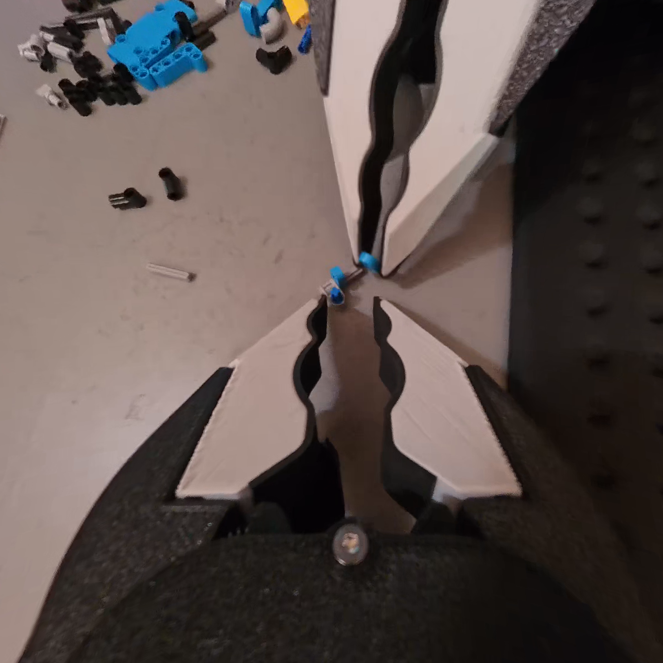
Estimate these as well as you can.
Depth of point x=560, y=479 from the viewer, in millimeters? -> Approx. 62 mm
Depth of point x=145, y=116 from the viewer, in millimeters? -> Approx. 206 mm
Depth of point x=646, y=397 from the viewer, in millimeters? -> Approx. 115 mm
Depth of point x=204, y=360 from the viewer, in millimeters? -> Approx. 163 mm
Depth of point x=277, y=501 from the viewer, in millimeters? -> Approx. 70 mm
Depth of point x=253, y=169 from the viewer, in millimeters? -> Approx. 187 mm
